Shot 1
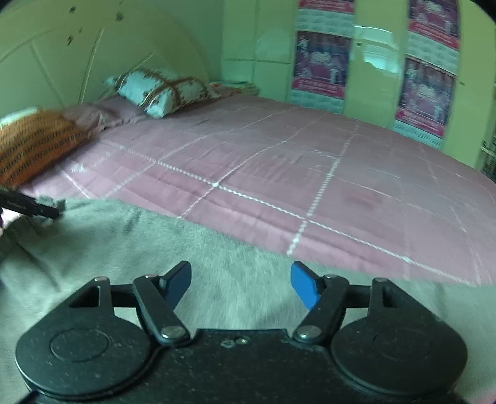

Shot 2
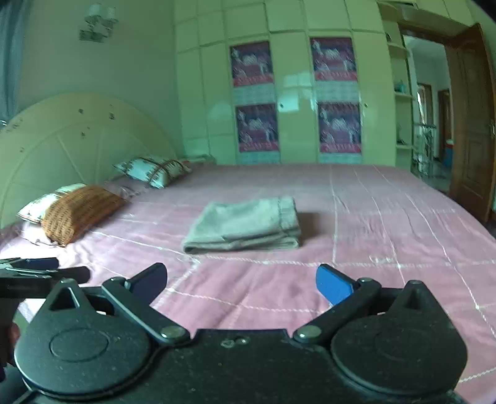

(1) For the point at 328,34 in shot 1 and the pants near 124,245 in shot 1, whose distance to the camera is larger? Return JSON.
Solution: {"answer": "point at 328,34 in shot 1"}
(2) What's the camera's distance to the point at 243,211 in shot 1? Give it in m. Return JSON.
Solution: {"answer_m": 0.317}
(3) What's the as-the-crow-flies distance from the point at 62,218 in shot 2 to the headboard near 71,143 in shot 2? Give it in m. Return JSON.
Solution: {"answer_m": 0.658}
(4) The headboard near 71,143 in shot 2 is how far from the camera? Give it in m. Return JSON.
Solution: {"answer_m": 1.041}
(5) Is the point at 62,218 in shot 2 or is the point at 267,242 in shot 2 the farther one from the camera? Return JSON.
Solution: {"answer": "point at 62,218 in shot 2"}
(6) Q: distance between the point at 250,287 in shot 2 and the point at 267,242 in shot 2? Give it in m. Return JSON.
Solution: {"answer_m": 0.166}
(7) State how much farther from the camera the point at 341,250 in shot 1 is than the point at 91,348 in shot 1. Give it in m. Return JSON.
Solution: {"answer_m": 0.222}
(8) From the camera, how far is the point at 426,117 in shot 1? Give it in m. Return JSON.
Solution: {"answer_m": 1.074}
